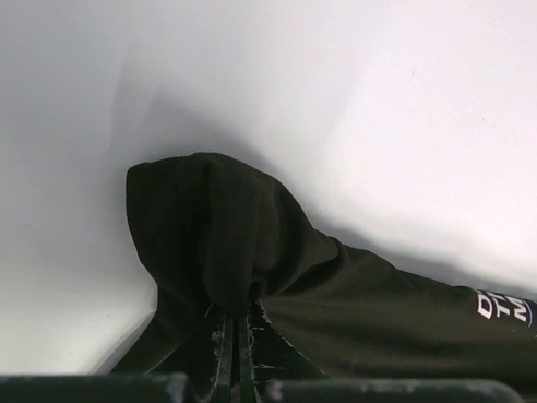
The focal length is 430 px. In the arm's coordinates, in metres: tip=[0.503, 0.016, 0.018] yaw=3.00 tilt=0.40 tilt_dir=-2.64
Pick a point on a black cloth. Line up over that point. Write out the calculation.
Black cloth: pixel (222, 235)
Spot straight below the gripper: (231, 290)
Offset right in the image ≈ -0.006 m
Offset up in the image ≈ 0.035 m
Image right, in the arm's axes = (cos(yaw), sin(yaw)) = (cos(3.00), sin(3.00)) = (-0.990, 0.141)
Image up, in the arm's axes = (-sin(yaw), cos(yaw)) = (-0.141, -0.990)
Move = offset right * image right + offset up * image up = -0.006 * (-0.990, 0.141) + 0.035 * (-0.141, -0.990) = (0.001, -0.035) m
Target = tip + move = (0.503, 0.016) + (0.001, -0.035) = (0.504, -0.019) m
Length of the move = sqrt(0.001^2 + (-0.035)^2) = 0.035 m
Lined up already (within 0.02 m)? 0.035 >= 0.02, so no
